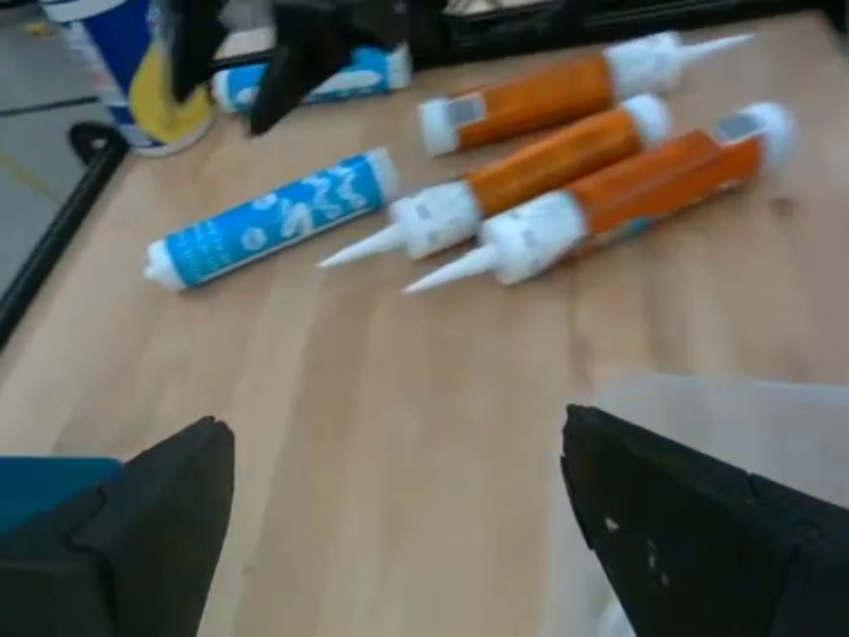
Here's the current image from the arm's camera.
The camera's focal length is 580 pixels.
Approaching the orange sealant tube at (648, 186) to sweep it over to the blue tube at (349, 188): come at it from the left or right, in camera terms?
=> right
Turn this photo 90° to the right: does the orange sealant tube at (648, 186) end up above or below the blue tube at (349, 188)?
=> below
